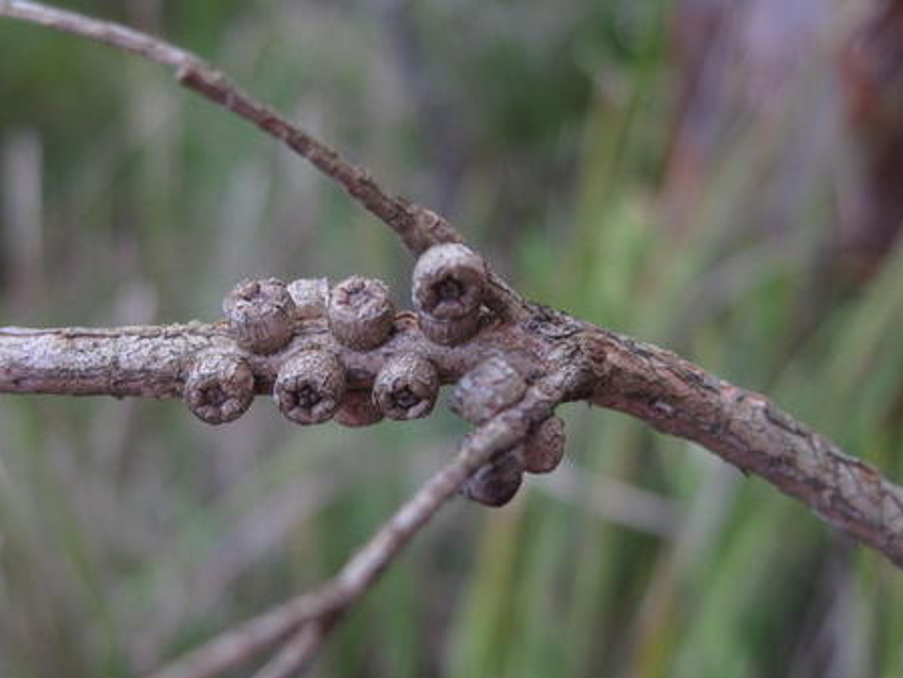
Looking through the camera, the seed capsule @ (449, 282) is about 12.1 centimetres away.
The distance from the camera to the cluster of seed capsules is 12.3 centimetres.
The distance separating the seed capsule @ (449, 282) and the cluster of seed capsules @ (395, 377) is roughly 0.8 centimetres.
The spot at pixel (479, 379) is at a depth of 12.4 centimetres.
